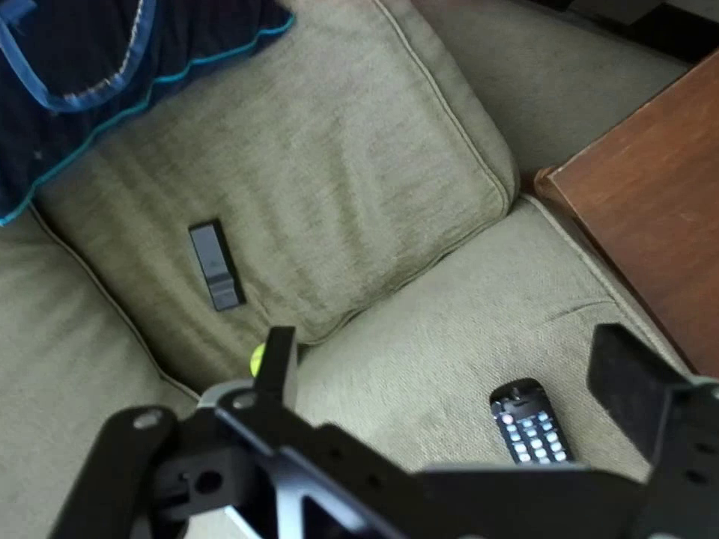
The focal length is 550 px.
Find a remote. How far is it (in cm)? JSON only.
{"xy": [530, 427], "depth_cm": 46.6}
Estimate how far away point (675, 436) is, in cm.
9.5
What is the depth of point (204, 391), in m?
0.846
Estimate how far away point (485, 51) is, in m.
1.064
